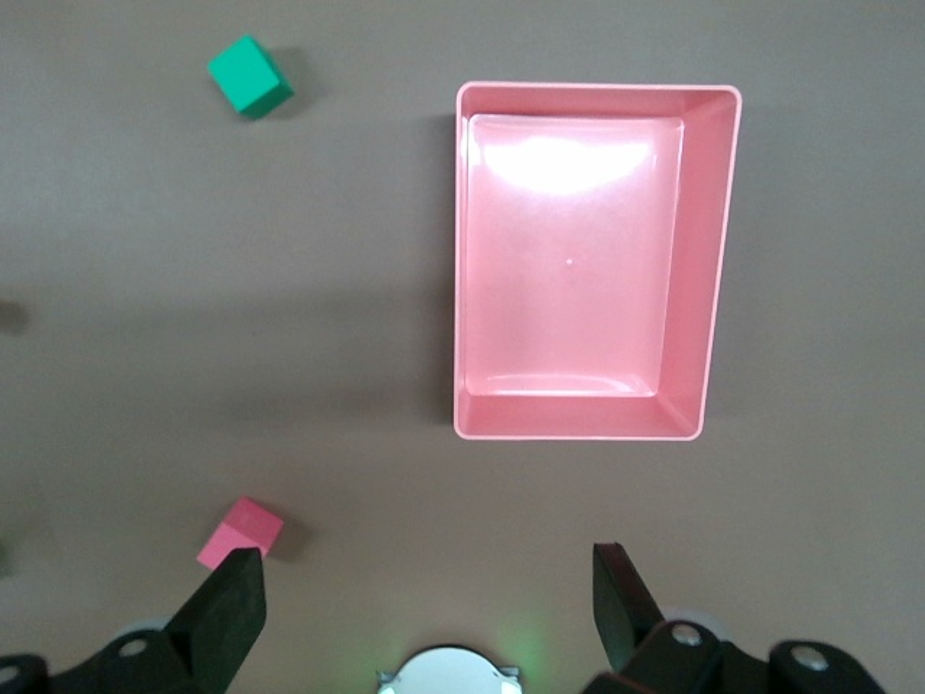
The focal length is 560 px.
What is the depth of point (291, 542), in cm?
68.6
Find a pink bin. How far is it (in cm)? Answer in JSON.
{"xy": [593, 187], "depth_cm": 57.8}
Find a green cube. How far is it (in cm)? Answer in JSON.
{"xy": [246, 73], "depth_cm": 50.7}
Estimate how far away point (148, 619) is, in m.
0.72
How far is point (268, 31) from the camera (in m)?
0.54
